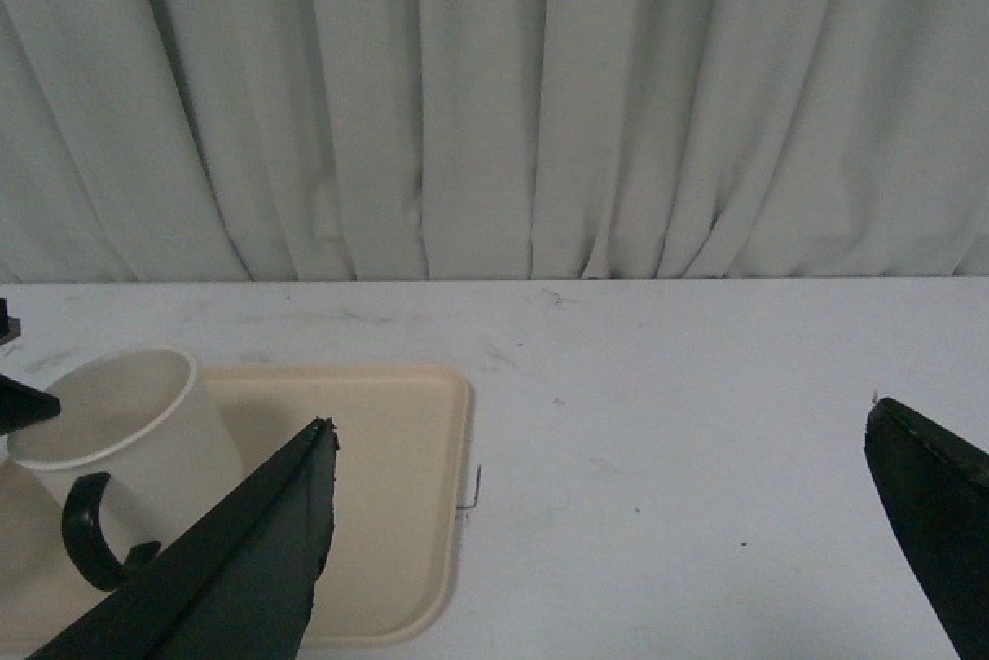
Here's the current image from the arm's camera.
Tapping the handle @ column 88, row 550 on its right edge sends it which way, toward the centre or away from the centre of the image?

Away from the centre.

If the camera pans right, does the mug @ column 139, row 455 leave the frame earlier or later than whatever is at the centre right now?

Earlier.

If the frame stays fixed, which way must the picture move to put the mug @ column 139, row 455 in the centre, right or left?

Right.

